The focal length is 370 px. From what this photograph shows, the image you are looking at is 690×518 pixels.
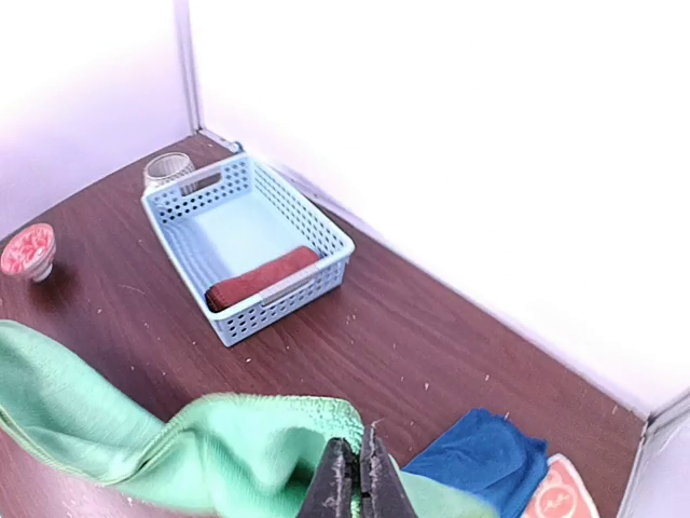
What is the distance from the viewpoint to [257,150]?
0.77 meters

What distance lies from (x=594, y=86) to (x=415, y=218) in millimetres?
335

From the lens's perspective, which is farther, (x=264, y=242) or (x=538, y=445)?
(x=264, y=242)

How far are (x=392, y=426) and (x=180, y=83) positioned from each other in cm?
88.9

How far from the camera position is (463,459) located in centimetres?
30.6

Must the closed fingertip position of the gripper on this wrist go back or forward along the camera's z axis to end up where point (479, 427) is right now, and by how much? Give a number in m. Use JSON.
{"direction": "forward", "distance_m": 0.246}

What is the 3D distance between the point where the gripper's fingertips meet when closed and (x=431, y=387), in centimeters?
35.0

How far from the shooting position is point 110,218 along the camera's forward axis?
1.861 feet

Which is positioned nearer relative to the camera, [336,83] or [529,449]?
[529,449]

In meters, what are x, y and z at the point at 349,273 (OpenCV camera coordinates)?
(-0.001, 0.024, 0.527)

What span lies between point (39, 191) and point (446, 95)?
85.6cm

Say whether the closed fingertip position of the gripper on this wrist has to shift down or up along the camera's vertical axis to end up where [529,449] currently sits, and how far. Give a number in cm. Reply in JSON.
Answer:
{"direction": "down", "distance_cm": 15.4}

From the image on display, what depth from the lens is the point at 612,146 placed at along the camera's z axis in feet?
1.02

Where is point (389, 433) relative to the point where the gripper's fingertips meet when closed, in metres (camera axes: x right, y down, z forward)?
(0.042, 0.140, 0.279)

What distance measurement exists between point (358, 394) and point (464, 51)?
1.381ft

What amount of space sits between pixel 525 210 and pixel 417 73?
0.23 metres

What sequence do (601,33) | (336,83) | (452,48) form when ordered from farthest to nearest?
(336,83) → (452,48) → (601,33)

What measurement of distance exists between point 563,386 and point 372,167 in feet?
1.43

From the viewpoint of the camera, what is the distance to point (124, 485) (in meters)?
0.23

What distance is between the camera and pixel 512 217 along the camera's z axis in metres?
0.45

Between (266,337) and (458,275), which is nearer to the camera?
(266,337)

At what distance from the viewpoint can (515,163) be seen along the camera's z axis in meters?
0.41

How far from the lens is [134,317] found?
0.44 metres

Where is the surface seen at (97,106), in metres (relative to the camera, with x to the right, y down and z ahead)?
(-0.570, -0.339, 0.640)

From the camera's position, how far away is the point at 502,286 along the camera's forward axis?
20.17 inches

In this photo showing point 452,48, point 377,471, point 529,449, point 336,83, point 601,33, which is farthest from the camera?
point 336,83

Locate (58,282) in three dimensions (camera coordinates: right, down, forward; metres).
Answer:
(-0.474, 0.041, 0.462)
